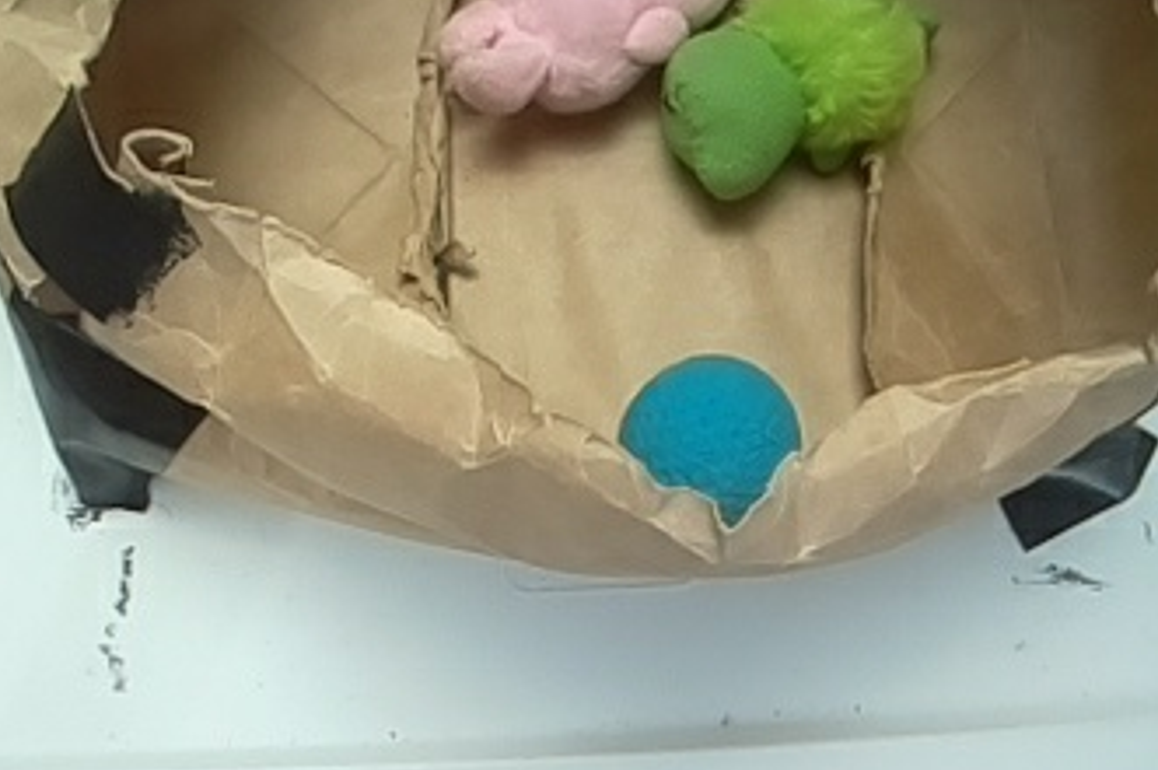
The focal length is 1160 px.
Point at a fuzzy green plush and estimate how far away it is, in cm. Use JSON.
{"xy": [813, 71], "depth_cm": 26.1}
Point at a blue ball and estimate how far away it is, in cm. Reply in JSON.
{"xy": [711, 425], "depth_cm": 25.0}
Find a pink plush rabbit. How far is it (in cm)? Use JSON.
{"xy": [585, 5], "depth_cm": 26.5}
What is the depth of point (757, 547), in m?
0.162
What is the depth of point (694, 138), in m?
0.267
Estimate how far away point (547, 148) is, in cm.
29.3
